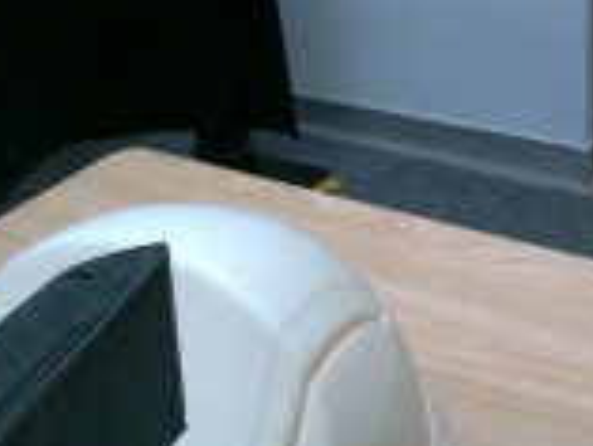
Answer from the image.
Given pixel 251,179 and the hard hat at 266,417, return the one farther from the camera. Reply in plain English.
It would be pixel 251,179.
farther from camera: pixel 496,224 or pixel 428,160? Reply in plain English.
That's pixel 428,160.
I want to know how far pixel 266,262 is from the camera. Use centimeters. Reply in plain English.
That's 19.4 cm.
What's the distance from my viewpoint to pixel 398,308 in centimeters? Reply in plain English.
About 47.3 cm.
Estimate the distance between the camera and pixel 440,32. Use centimeters. Reply in plain English.
It's about 169.1 cm away.
Could you estimate how far pixel 428,171 is from the camera in centimeters? Reply in plain English.
It's 176.0 cm away.
